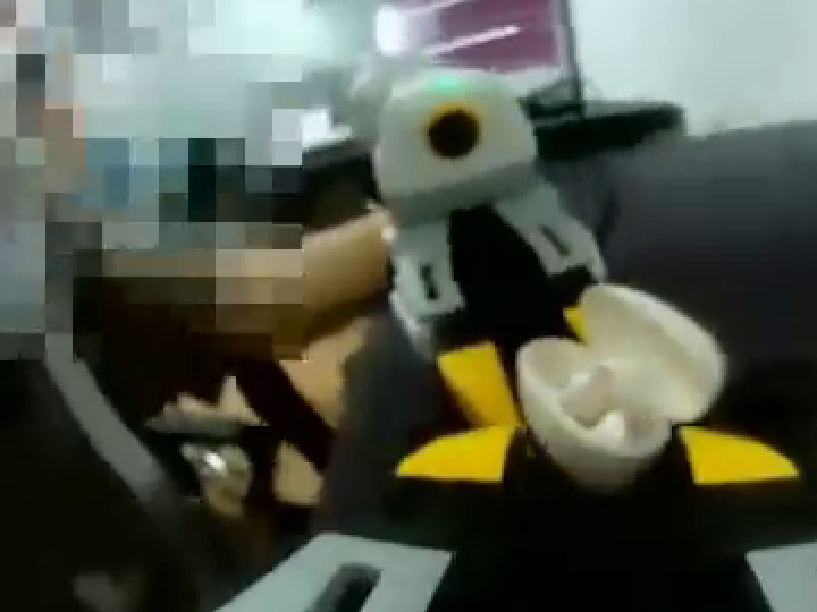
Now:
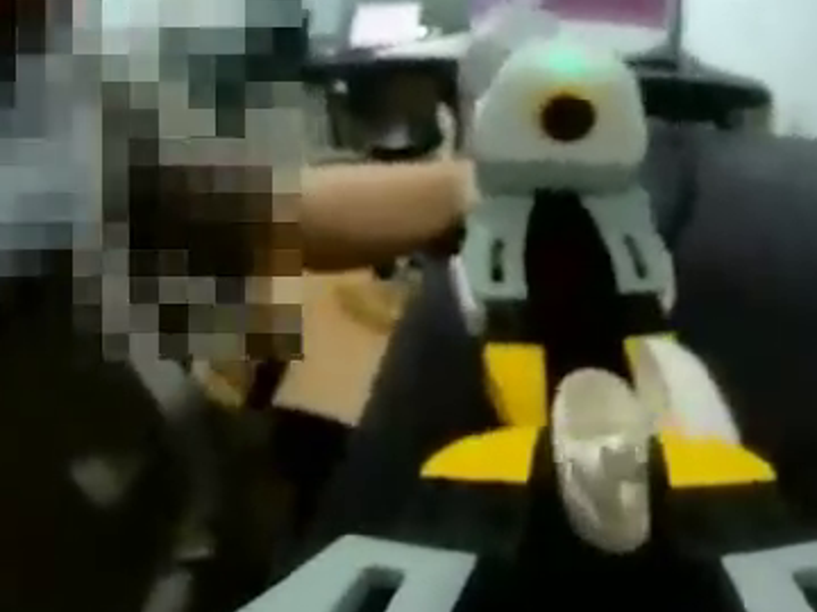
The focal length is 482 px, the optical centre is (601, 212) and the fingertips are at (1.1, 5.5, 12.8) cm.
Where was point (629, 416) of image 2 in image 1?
[589, 362]
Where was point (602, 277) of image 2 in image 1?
[530, 268]
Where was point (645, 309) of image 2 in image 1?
[578, 282]
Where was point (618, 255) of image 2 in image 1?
[539, 244]
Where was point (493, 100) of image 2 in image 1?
[386, 139]
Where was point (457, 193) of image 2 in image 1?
[381, 240]
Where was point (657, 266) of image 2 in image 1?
[578, 243]
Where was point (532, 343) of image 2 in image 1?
[481, 342]
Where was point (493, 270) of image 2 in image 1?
[427, 291]
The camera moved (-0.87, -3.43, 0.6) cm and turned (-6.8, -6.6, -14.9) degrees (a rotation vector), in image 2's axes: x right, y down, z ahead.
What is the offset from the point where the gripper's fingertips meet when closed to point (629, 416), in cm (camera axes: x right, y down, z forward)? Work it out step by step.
In image 1: (589, 362)
Lens distortion: too large to triangulate
Depth by eye ~ 13.7 cm
Right of the camera ~ 0.9 cm
Down from the camera ~ 6.2 cm
Offset = (right, down, depth) - fingertips = (0.9, 6.2, 13.7) - (1.1, 5.5, 12.8) = (-0.2, 0.7, 0.9) cm
Between the fingers? maybe
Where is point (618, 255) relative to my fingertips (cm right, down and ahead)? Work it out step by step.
In image 1: (539, 244)
Lens distortion: small
Without the rotation = (539, 244) rotated by (6.8, 6.6, 14.9) degrees = (596, 178)
Parallax in y = 178 - 255 = -77 px
Pixels from centre = 178 - 212 = -34 px
Depth = (focal length * move down - pixels from centre * move ahead) / parallax = (482 * (-3.43) - (-34) * 0.6) / (-77) = (-1653.26 - (-20.4)) / (-77) = -1632.86 / (-77) = 21.2 cm
Right of the camera = (x - centre x) * depth / focal length = (618 - 601) * 21.2 / 482 = 0.7 cm
Down from the camera = (y - centre y) * depth / focal length = (255 - 212) * 21.2 / 482 = 1.9 cm
Offset = (right, down, depth) - fingertips = (0.7, 1.9, 21.2) - (1.1, 5.5, 12.8) = (-0.4, -3.6, 8.4) cm
Between the fingers? no
